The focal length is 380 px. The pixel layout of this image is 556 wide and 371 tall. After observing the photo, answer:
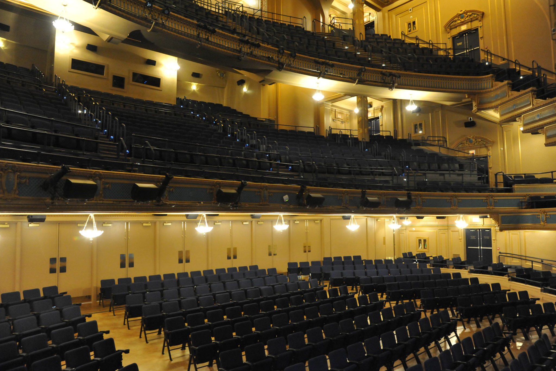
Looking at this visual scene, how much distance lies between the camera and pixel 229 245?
44.0 ft

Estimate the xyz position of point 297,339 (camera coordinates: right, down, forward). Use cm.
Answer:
(29, 225, 563)

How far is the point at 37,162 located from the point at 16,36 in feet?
36.0

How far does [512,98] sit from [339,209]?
10.6m

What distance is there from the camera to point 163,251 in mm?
11891

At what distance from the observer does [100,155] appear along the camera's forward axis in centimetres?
808

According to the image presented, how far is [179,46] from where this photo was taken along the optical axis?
14.4m

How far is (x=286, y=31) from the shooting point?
1870 centimetres

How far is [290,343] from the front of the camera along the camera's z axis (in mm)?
5547

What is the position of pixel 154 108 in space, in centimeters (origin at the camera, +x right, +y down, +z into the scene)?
(-471, -292, 1464)

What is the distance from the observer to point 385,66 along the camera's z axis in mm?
18984

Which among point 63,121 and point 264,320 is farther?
point 63,121

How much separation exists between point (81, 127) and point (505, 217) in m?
14.7

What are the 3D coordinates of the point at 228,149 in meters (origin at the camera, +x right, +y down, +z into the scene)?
(-1.41, -1.04, 11.03)

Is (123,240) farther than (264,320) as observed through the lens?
Yes

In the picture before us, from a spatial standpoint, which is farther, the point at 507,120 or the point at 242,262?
the point at 507,120

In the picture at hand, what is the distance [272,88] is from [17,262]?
49.1 feet

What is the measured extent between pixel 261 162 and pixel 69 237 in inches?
219

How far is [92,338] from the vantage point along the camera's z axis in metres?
5.60

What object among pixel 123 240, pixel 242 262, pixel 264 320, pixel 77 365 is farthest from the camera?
pixel 242 262

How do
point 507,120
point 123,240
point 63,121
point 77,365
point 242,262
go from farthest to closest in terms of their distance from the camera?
point 507,120, point 242,262, point 123,240, point 63,121, point 77,365

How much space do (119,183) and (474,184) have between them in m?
13.7

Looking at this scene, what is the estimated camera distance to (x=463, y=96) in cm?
1920
